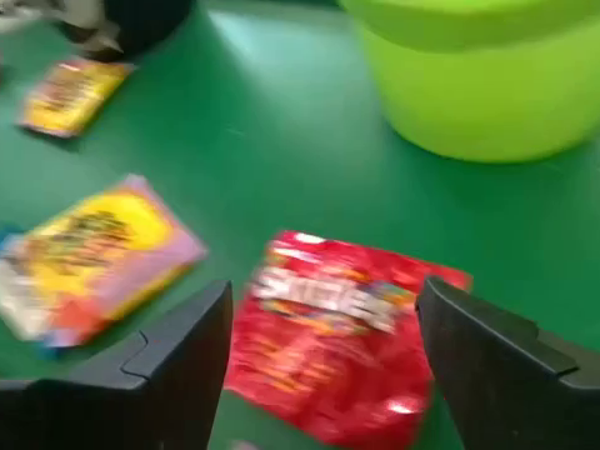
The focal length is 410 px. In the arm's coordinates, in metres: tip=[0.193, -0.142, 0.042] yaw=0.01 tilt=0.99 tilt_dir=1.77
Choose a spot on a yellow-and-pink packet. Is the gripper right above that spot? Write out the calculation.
Yellow-and-pink packet: pixel (83, 269)
Spot straight below the gripper: (354, 344)
Offset right in the image ≈ -0.126 m
Offset up in the image ≈ 0.046 m
Image right, in the arm's axes = (cos(yaw), sin(yaw)) = (cos(0.01), sin(0.01)) = (1.000, 0.010)
Image up, in the arm's axes = (-sin(yaw), cos(yaw)) = (-0.010, 1.000)
Move = offset right · image right + offset up · image up = -0.126 · (1.000, 0.010) + 0.046 · (-0.010, 1.000) = (-0.126, 0.045) m
Goal = tip + move = (0.193, -0.142) + (-0.126, 0.045) = (0.067, -0.097) m
Distance to move = √((-0.126)² + 0.045²) = 0.134 m
Lined up (within 0.02 m)? 0.134 ≥ 0.02, so no
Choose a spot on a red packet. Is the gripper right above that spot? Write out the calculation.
Red packet: pixel (339, 333)
Spot straight below the gripper: (354, 344)
Offset right in the image ≈ -0.005 m
Offset up in the image ≈ 0.005 m
Image right, in the arm's axes = (cos(yaw), sin(yaw)) = (cos(0.01), sin(0.01)) = (1.000, 0.010)
Image up, in the arm's axes = (-sin(yaw), cos(yaw)) = (-0.010, 1.000)
Move = offset right · image right + offset up · image up = -0.005 · (1.000, 0.010) + 0.005 · (-0.010, 1.000) = (-0.005, 0.005) m
Goal = tip + move = (0.193, -0.142) + (-0.005, 0.005) = (0.188, -0.137) m
Distance to move = √((-0.005)² + 0.005²) = 0.007 m
Lined up (within 0.02 m)? 0.007 < 0.02, so yes
